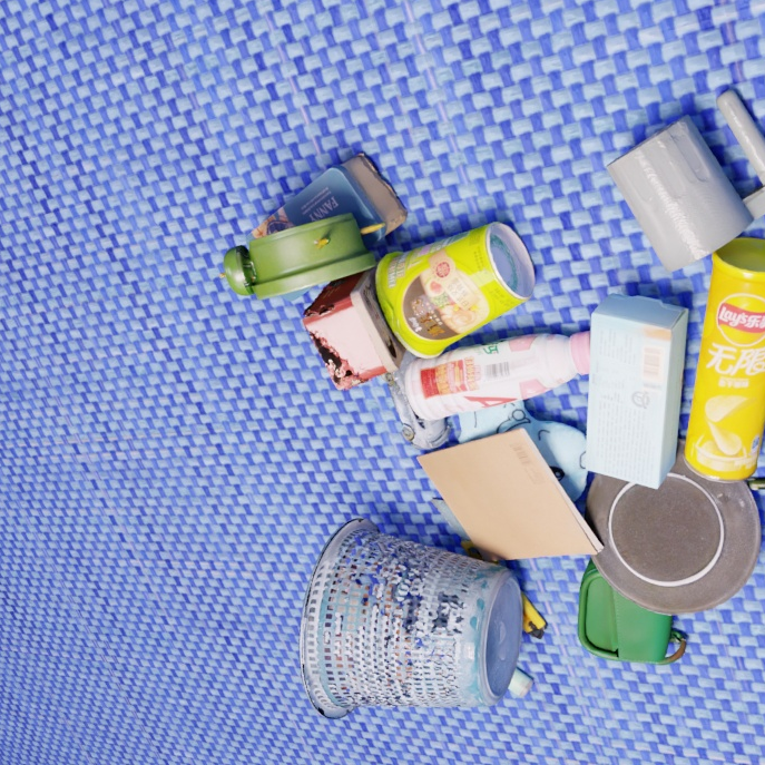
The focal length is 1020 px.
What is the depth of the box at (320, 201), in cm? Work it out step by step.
Edge pixels: (253, 237), (370, 159)
Physical span: about 14.4 cm
Span in the image = sqrt((370 - 253)^2 + (237 - 159)^2) = 141 px
Distance = focal length * physical span / span in the image = 1020 * 14.4 / 141 = 104.2 cm
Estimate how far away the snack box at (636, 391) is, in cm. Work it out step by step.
Edge pixels: (642, 296), (628, 482)
Physical span: about 17.1 cm
Span in the image = sqrt((642 - 628)^2 + (482 - 296)^2) = 187 px
Distance = focal length * physical span / span in the image = 1020 * 17.1 / 187 = 93.3 cm
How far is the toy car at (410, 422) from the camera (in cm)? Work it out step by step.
Edge pixels: (402, 358), (447, 442)
Physical span: about 10.3 cm
Span in the image = sqrt((447 - 402)^2 + (442 - 358)^2) = 95 px
Distance = focal length * physical span / span in the image = 1020 * 10.3 / 95 = 110.6 cm
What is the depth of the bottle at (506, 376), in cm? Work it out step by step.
Edge pixels: (403, 393), (589, 350)
Physical span: about 19.0 cm
Span in the image = sqrt((589 - 403)^2 + (393 - 350)^2) = 191 px
Distance = focal length * physical span / span in the image = 1020 * 19.0 / 191 = 101.5 cm
